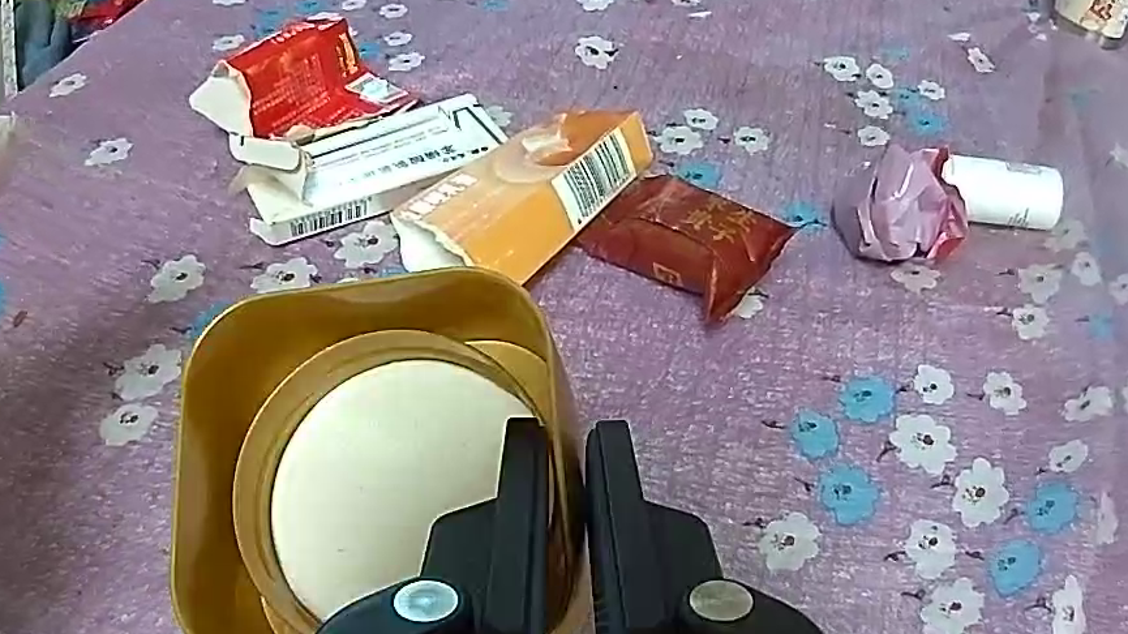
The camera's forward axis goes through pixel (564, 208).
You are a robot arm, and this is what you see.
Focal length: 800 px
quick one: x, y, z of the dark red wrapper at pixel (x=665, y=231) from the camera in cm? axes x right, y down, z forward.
[4.0, -0.1, 28.6]
